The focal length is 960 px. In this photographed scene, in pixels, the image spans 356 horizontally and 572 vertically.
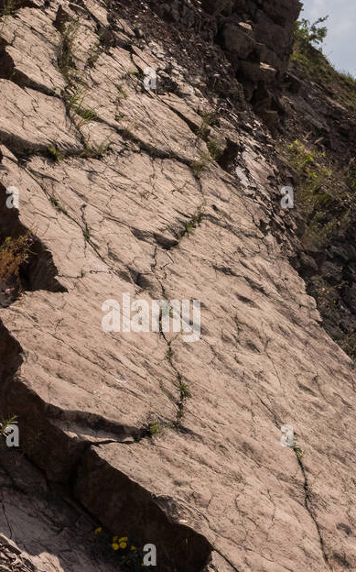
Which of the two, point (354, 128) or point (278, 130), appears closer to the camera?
point (278, 130)

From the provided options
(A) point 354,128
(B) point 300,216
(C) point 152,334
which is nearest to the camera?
(C) point 152,334

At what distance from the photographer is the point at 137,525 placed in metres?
4.67

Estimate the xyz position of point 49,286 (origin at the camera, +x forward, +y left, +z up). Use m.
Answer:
(5.71, 0.76, 0.00)

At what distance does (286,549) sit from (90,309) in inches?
71.5

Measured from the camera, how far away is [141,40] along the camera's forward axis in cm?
991

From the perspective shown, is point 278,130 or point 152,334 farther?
point 278,130

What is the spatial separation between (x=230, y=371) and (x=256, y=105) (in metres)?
5.88

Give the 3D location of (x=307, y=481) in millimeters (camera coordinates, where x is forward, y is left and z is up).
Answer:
(5991, -818, -1230)

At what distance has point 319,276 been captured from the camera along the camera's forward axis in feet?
32.7

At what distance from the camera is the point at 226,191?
8.86 m

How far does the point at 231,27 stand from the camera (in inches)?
462

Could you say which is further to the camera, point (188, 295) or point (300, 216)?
point (300, 216)

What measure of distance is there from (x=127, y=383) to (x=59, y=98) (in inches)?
120

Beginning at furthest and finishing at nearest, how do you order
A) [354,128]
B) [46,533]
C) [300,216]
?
[354,128]
[300,216]
[46,533]

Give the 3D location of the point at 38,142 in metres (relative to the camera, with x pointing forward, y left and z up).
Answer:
(6.91, 0.99, 1.02)

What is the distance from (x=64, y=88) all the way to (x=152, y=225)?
4.57ft

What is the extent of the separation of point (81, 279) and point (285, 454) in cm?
170

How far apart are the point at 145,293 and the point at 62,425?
1.86m

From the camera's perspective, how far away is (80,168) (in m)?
7.14

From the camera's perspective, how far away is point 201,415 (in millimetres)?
5690

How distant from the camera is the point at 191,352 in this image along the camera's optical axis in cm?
629

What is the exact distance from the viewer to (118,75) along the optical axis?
8.83m
